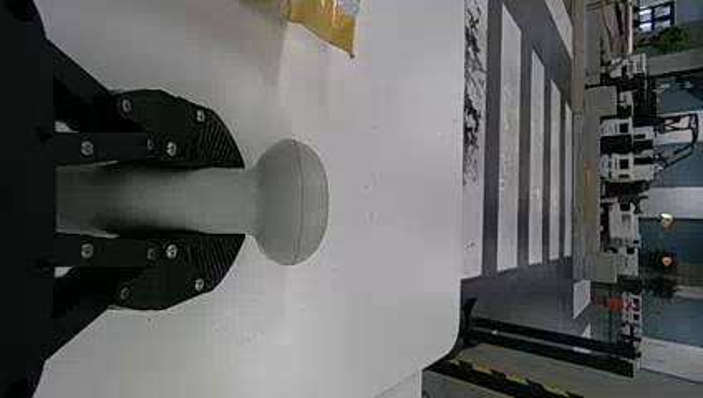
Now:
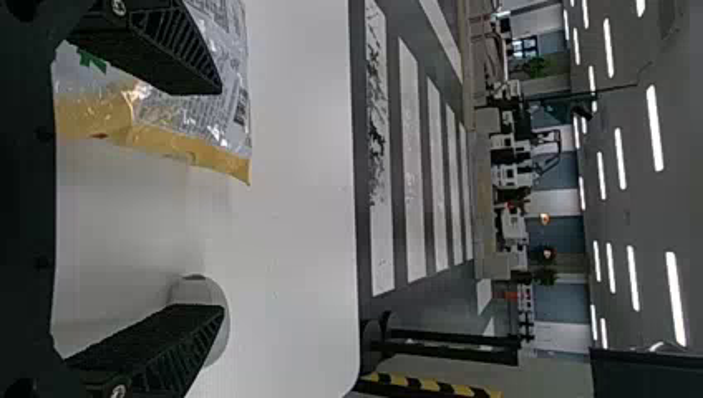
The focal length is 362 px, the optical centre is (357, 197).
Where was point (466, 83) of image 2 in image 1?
[577, 59]
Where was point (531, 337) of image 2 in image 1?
[636, 354]
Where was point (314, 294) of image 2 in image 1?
[414, 232]
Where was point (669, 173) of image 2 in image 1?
out of view
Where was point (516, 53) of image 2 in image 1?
[643, 25]
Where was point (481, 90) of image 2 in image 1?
[595, 67]
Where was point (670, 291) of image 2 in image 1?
out of view
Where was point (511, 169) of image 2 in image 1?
[626, 160]
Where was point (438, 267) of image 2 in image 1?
[531, 260]
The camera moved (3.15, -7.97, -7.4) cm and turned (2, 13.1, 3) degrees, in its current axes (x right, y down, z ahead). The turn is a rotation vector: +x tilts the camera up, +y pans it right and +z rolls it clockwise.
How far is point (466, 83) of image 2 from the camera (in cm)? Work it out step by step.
Match in image 1: (577, 59)
Lens distortion: small
Corrected for the turn = (577, 59) rotated by (-2, -13.1, -3) degrees = (468, 78)
Parallax in y = 78 - 83 = -5 px, too small to triangulate
Depth by eye: about 640.1 cm
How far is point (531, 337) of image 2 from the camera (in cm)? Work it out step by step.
Match in image 1: (636, 354)
Lens distortion: small
Corrected for the turn = (636, 354) rotated by (-2, -13.1, -3) degrees = (532, 336)
Parallax in x = 532 - 531 = 1 px, too small to triangulate
Depth by eye: about 1282.6 cm
